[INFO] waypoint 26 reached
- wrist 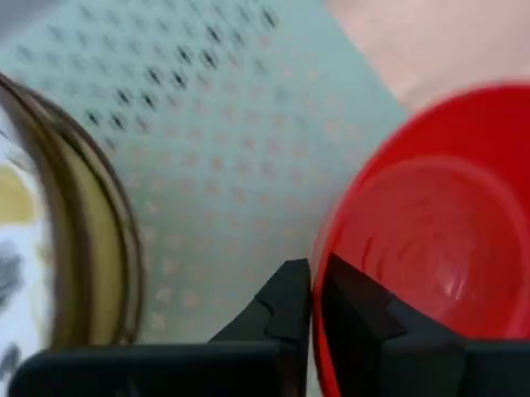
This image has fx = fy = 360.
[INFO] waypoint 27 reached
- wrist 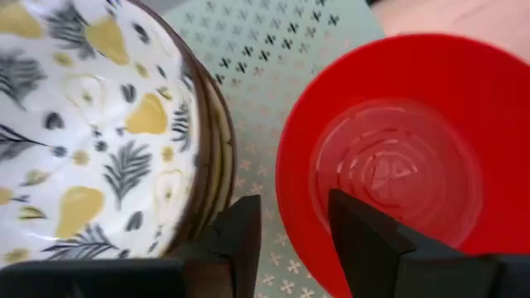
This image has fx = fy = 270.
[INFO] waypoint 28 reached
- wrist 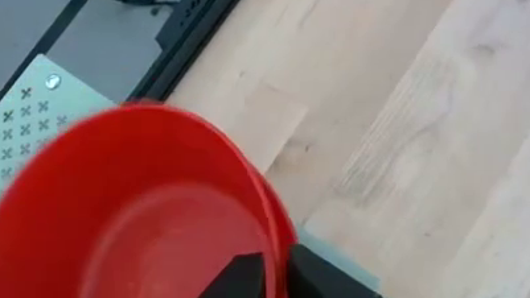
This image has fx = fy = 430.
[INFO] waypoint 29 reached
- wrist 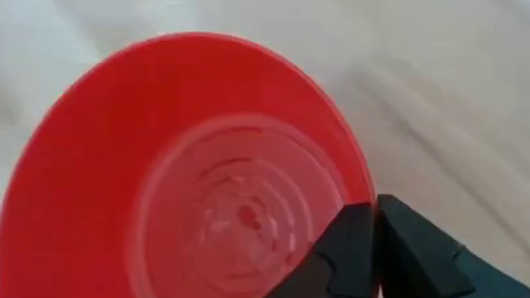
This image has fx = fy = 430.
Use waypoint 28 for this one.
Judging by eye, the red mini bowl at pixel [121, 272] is 15.0 centimeters from the camera.
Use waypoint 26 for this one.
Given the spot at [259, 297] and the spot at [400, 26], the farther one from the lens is the spot at [400, 26].
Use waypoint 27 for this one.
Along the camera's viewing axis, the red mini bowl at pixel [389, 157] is 14.3 centimeters out.
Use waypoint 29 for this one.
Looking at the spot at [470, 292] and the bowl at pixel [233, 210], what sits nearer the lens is the spot at [470, 292].
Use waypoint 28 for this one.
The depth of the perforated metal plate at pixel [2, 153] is 21.8 centimeters.
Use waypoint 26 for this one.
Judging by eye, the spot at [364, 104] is 15.0 centimeters from the camera.
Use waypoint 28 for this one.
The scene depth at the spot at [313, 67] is 35.8 centimeters.
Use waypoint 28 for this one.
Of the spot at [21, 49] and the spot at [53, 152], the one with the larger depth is the spot at [21, 49].
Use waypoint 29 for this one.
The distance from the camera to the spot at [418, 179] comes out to 14.9 centimeters.
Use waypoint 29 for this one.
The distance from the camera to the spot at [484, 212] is 13.8 centimeters.
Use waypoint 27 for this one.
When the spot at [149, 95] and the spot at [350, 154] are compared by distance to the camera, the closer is the spot at [149, 95].
